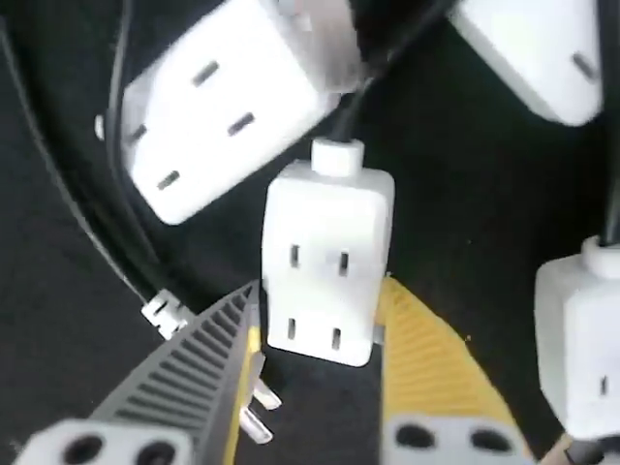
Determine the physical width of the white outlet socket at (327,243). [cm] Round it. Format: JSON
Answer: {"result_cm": 3}
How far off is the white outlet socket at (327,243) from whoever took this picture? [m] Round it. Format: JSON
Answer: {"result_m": 0.11}
